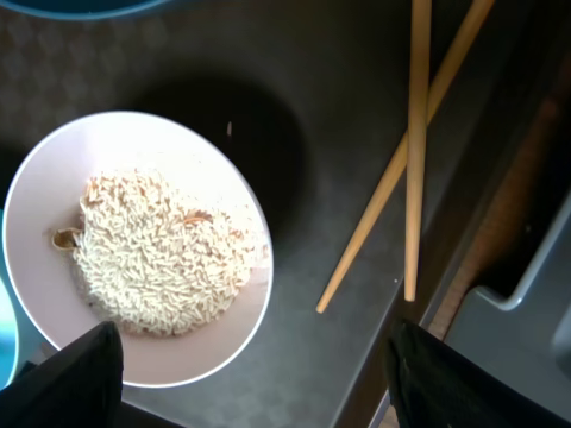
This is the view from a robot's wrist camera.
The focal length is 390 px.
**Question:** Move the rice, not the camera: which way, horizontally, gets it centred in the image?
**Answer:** right

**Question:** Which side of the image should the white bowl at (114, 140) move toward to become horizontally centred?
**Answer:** right

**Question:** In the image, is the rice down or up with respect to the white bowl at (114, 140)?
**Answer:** down

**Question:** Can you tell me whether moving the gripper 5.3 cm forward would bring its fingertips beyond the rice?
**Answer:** No.

